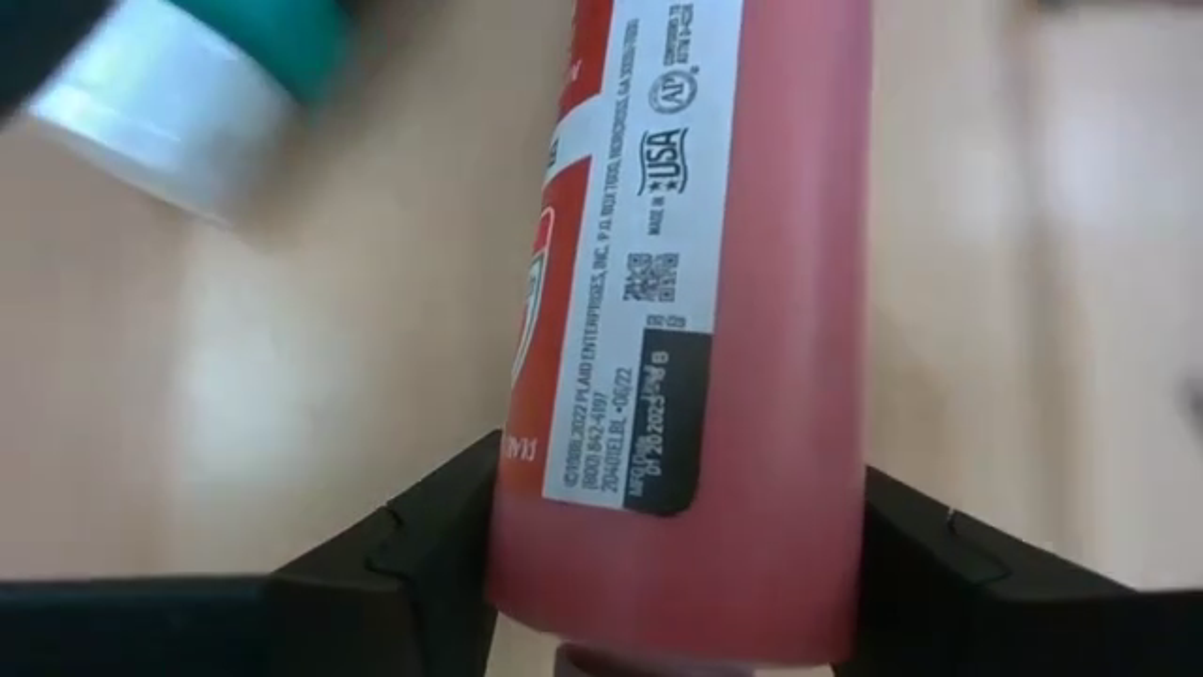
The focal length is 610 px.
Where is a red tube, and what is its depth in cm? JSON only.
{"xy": [700, 572], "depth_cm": 6.4}
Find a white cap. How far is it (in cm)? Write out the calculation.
Pixel: (160, 102)
Opposite edges: (118, 175), (221, 38)
Apparent span = √((221 − 118)² + (175 − 38)²) = 171 px
True span ≈ 2.4 cm
Depth = focal length × true span / apparent span = 610 × 2.4 / 171 = 8.6 cm
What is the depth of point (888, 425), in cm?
13.3
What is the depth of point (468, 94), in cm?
11.8
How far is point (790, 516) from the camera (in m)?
0.066
